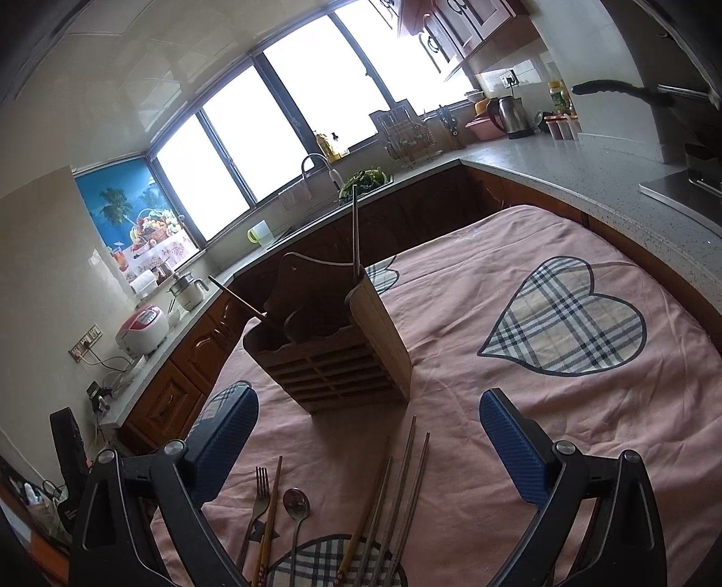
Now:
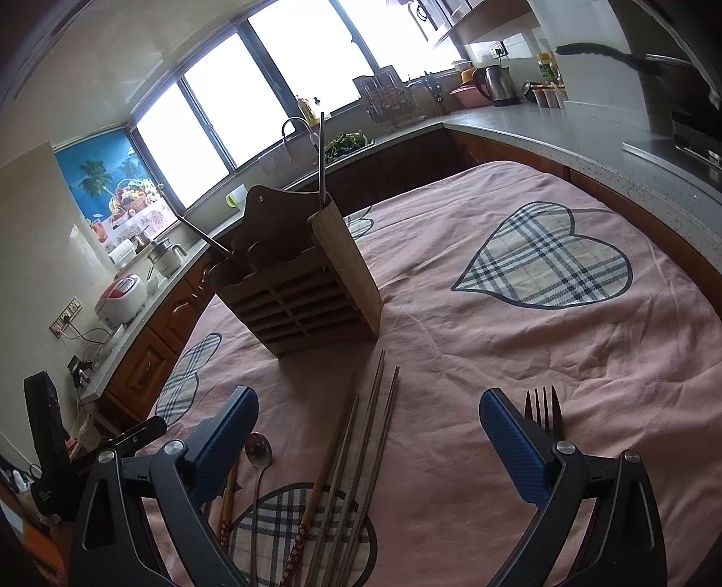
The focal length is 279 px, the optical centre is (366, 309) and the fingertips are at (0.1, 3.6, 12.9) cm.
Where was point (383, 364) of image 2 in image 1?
[415, 429]
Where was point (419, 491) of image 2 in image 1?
[446, 544]
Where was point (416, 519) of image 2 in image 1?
[442, 566]
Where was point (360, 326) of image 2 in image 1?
[392, 392]
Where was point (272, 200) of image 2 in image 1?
[305, 270]
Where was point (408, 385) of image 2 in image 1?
[437, 450]
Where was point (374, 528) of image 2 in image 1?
[406, 573]
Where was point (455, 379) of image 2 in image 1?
[480, 445]
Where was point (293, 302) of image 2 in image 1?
[329, 371]
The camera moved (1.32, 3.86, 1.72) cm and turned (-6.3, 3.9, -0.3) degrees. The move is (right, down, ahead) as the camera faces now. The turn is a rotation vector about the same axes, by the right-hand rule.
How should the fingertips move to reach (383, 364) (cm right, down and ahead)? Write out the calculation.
In image 1: (415, 429)
Lens distortion: too large to triangulate
Depth: about 24.7 cm
Right of the camera = (x - centre x) * depth / focal length = (383 - 366) * 24.7 / 279 = 1.5 cm
Down from the camera = (y - centre y) * depth / focal length = (364 - 309) * 24.7 / 279 = 4.9 cm
Offset = (right, down, depth) - fingertips = (1.5, 4.9, 24.7) - (0.1, 3.6, 12.9) = (1.4, 1.3, 11.8) cm
Would closing now pinch that exact spot? no
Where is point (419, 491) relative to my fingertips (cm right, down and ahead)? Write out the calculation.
In image 1: (446, 544)
Lens distortion: too large to triangulate
Depth: about 14.9 cm
Right of the camera: about 3.4 cm
Down from the camera: about 11.6 cm
Offset = (right, down, depth) - fingertips = (3.4, 11.6, 14.9) - (0.1, 3.6, 12.9) = (3.3, 8.0, 2.0) cm
Would closing now pinch that exact spot? no
